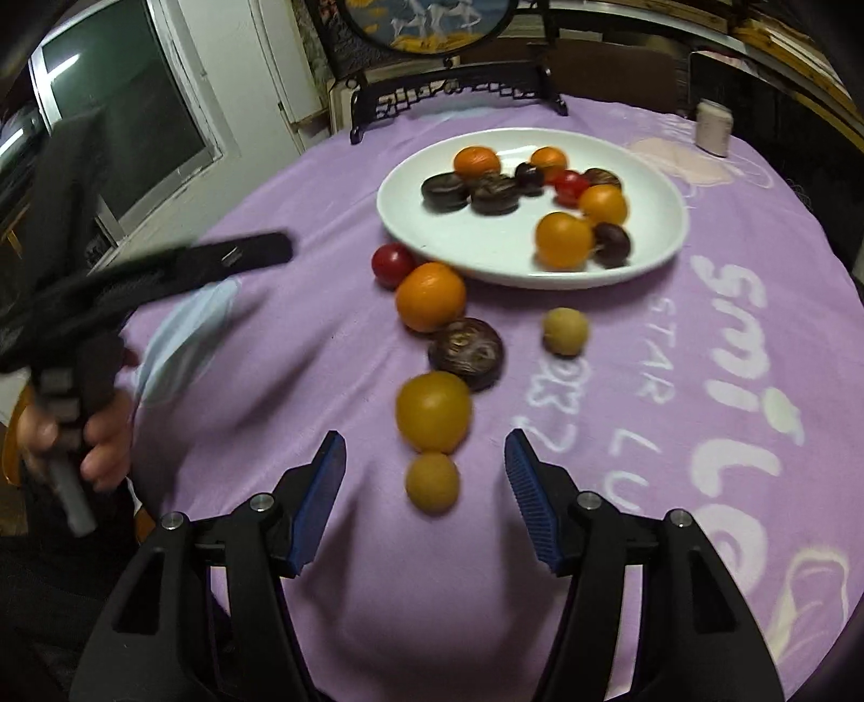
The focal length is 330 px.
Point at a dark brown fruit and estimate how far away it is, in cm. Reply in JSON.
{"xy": [467, 352], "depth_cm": 16.0}
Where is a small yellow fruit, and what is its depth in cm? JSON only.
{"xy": [432, 483], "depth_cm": 12.6}
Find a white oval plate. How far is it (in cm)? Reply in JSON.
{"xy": [648, 178], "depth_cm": 22.2}
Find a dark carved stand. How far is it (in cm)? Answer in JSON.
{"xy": [470, 78], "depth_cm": 44.4}
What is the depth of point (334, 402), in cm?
18.0
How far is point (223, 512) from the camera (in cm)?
14.5
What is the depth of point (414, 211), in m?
0.264
